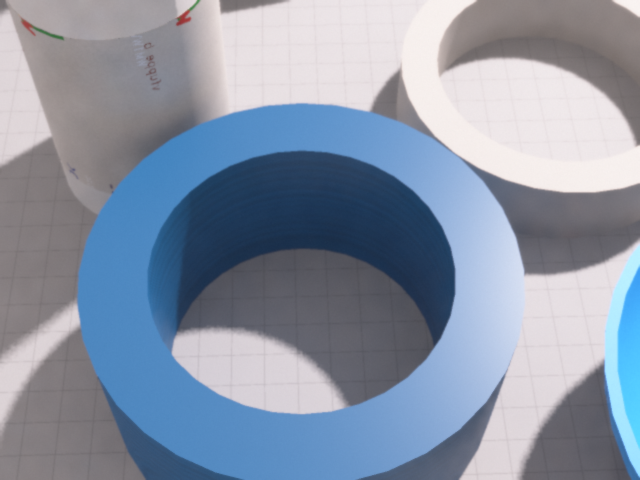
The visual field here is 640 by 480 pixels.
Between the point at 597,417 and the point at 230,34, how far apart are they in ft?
0.601

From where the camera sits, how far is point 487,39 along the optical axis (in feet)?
1.167

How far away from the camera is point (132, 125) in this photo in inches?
10.76

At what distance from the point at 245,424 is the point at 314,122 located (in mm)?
90

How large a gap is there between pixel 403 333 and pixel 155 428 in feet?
0.304

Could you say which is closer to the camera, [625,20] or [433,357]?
[433,357]

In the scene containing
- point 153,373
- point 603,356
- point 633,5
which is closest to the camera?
point 153,373

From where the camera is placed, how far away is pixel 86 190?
30.6cm

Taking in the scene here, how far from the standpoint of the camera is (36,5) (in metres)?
0.241

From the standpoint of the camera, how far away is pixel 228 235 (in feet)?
0.949

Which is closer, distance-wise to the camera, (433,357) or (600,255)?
(433,357)

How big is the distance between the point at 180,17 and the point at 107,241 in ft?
0.194

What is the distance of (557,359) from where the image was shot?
0.287 m

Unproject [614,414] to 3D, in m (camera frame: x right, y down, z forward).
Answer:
(0.068, 0.040, 0.231)

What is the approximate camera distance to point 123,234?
0.253m

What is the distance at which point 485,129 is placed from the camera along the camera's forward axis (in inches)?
13.18

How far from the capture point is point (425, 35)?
0.325 m

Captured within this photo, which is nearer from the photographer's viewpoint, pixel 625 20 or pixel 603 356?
pixel 603 356

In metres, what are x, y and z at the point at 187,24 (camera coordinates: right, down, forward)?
(-0.034, -0.055, 0.256)

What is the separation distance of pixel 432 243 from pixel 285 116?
53 millimetres

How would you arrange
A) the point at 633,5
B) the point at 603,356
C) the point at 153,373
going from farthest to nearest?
the point at 633,5 > the point at 603,356 > the point at 153,373

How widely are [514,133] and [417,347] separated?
0.088 metres

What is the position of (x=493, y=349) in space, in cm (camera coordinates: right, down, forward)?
(4.1, 2.6, 23.5)
